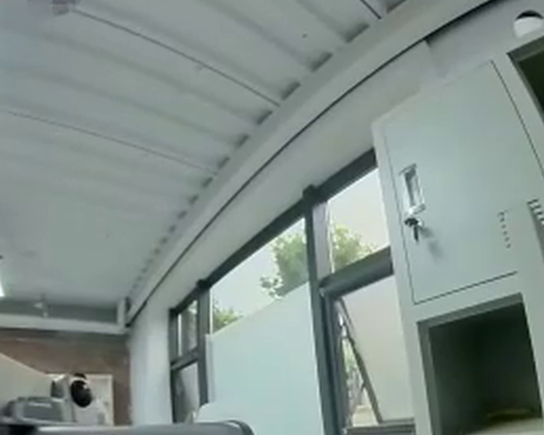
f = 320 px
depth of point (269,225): 2.4 m
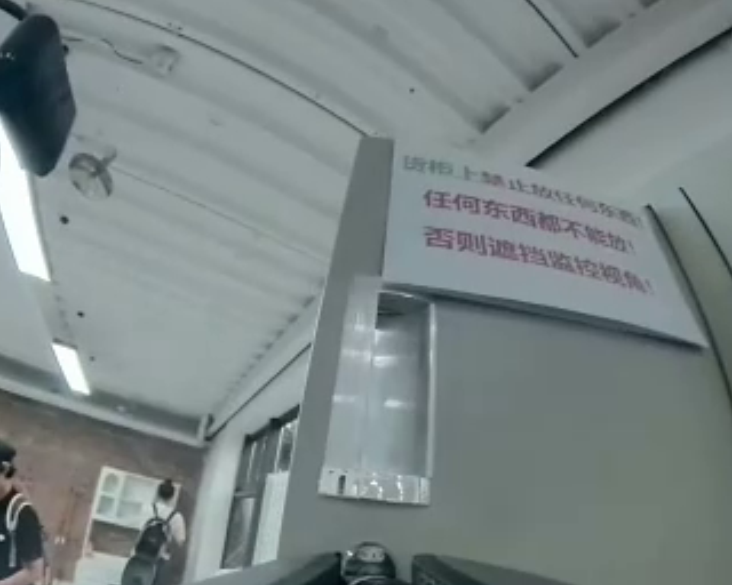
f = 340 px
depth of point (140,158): 1.4 m
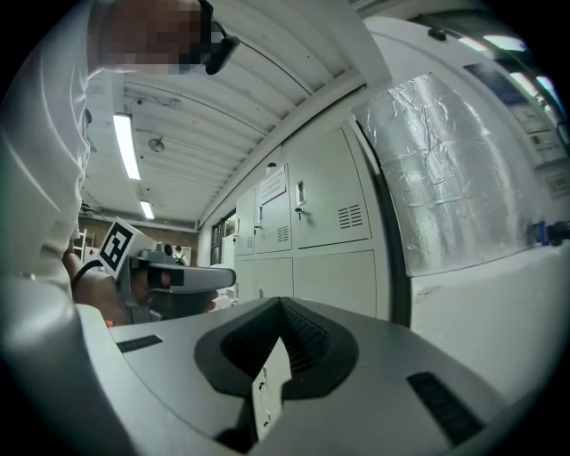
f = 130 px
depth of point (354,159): 0.4 m
